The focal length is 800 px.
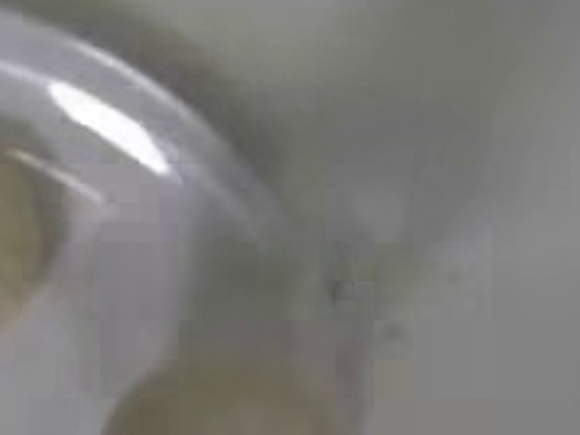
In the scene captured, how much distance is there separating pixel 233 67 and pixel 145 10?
43 millimetres

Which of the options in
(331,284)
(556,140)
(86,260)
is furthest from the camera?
(556,140)

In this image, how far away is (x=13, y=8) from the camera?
32.2 centimetres

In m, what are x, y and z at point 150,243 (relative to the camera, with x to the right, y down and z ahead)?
(-0.057, 0.011, 0.320)

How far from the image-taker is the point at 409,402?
13.96 inches

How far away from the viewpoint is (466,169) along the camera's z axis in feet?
1.233

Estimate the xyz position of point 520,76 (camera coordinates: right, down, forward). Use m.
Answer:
(0.102, -0.062, 0.389)

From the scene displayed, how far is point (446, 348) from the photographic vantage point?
363 mm

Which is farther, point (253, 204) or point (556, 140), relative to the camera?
point (556, 140)

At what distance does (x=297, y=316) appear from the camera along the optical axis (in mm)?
344

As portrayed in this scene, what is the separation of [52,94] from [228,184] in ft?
0.265

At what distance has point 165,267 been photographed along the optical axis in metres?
0.322

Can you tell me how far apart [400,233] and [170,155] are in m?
0.109

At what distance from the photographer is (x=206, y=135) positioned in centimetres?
34.1

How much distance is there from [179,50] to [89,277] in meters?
0.103

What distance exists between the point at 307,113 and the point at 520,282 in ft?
0.405

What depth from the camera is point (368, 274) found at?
356mm

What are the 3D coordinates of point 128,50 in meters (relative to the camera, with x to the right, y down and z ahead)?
(-0.068, -0.069, 0.335)

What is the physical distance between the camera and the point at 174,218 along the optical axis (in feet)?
1.056

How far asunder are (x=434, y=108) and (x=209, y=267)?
126 millimetres

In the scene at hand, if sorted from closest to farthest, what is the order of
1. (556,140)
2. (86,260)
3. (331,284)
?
(86,260) < (331,284) < (556,140)

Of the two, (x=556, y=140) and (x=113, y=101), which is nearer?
(x=113, y=101)
